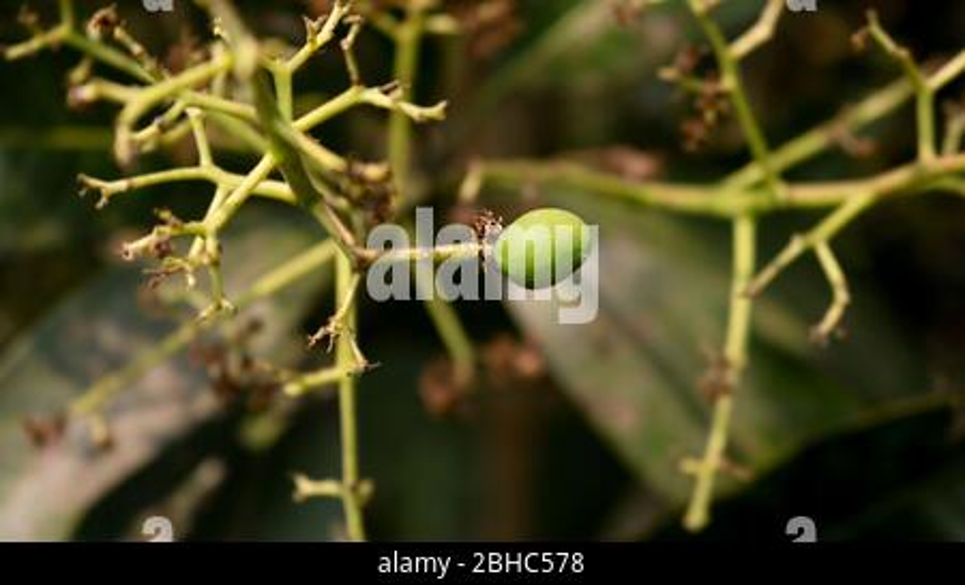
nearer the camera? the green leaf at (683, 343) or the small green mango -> the small green mango
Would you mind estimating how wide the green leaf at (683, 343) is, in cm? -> around 5 cm
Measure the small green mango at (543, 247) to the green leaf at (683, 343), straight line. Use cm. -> around 14 cm
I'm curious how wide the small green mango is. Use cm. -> around 1 cm
